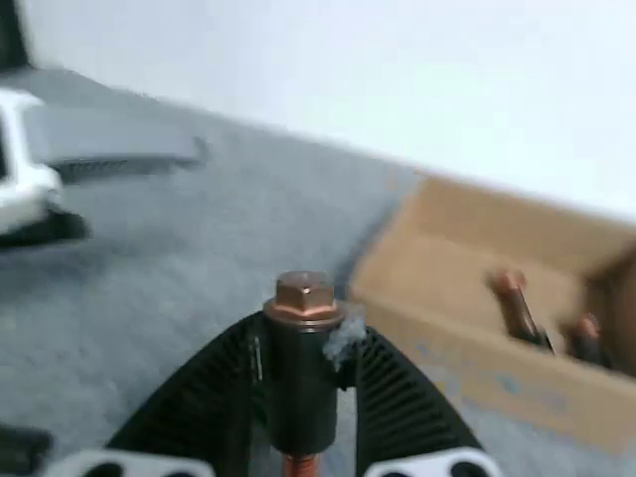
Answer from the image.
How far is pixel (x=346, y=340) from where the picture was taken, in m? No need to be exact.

0.11 meters.

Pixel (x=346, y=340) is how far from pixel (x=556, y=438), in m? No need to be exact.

0.18 meters.

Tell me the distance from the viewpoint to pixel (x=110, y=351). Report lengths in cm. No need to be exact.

25 centimeters.

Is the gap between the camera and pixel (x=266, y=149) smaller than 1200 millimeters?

Yes.

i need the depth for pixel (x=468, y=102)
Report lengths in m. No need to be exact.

0.43 meters.

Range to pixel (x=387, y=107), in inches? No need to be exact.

18 inches.

